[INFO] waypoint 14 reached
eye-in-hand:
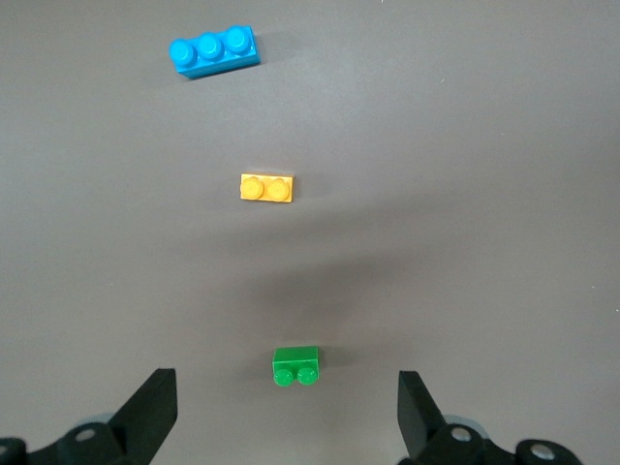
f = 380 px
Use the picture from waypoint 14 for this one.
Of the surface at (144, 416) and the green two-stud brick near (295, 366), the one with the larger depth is the green two-stud brick near (295, 366).
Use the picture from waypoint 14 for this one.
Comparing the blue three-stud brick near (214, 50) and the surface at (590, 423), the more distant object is the surface at (590, 423).
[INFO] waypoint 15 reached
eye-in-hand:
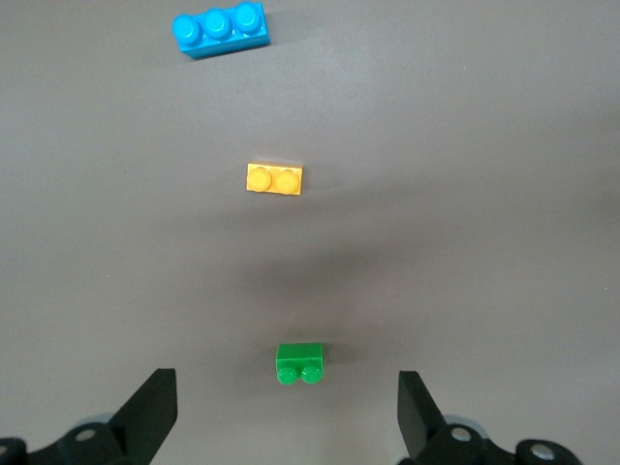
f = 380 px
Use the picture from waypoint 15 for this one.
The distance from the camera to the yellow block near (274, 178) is 43.6 cm.
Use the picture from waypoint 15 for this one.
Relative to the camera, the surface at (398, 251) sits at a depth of 49.8 cm.
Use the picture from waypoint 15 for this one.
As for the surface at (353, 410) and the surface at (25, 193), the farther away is the surface at (353, 410).
